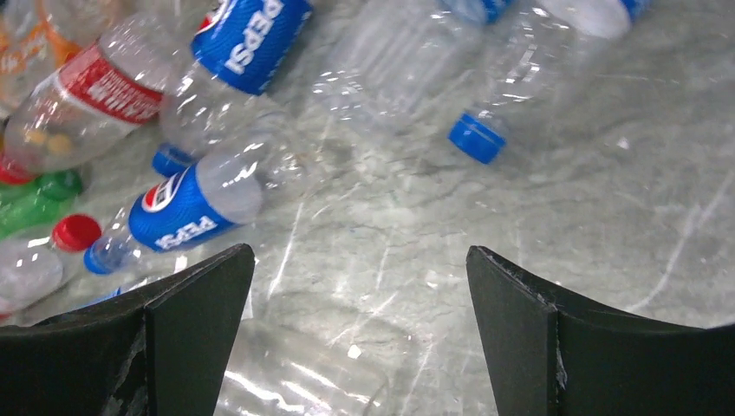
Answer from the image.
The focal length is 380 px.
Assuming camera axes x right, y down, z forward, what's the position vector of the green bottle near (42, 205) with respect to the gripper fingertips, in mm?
(-318, -19, 212)

